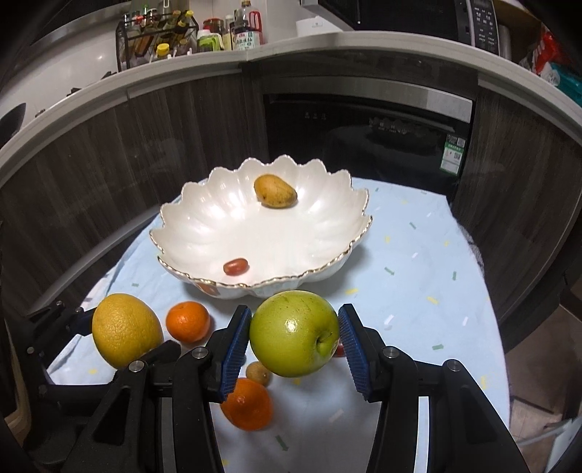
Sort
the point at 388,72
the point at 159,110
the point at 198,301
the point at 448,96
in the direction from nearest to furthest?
the point at 198,301, the point at 448,96, the point at 388,72, the point at 159,110

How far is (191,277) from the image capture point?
183mm

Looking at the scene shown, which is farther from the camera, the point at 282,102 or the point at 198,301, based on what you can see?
the point at 282,102

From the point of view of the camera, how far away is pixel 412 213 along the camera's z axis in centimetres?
34.2

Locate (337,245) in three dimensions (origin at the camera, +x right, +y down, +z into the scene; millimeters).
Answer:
(53, -7, 273)

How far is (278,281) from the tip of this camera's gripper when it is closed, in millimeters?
48

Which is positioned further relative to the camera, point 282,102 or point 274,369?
point 282,102

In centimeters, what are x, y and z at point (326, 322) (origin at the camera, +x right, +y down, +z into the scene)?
(1.5, 3.4, 10.2)

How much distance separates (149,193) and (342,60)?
58.9cm

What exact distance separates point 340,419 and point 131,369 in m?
0.161

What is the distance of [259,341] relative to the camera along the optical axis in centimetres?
10.0

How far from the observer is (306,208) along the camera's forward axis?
35.5cm

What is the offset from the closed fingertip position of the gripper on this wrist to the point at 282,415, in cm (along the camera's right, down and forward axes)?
(-1.1, 10.0, 2.1)

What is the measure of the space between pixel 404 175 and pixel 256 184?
1.150 feet

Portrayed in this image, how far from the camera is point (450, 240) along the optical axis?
282 mm

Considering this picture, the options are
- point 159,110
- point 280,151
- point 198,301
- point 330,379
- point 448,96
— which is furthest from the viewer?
point 280,151

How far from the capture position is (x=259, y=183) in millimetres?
350

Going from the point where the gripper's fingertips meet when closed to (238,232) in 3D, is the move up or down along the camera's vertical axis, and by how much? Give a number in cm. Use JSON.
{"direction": "up", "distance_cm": 6.4}

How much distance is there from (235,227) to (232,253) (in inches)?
2.22

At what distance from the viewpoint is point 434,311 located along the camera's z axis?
0.207m

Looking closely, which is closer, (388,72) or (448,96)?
(448,96)

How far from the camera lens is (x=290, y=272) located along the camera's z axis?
10.27 inches

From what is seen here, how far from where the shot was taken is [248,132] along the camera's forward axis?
66.0 centimetres

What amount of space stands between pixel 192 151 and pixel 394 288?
60.2 centimetres

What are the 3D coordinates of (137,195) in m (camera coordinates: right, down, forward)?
(-0.411, -0.145, 0.473)

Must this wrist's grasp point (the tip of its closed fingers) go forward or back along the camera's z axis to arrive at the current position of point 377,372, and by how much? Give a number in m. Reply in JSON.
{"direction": "back", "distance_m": 0.060}

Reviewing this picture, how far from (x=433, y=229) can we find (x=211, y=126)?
616mm
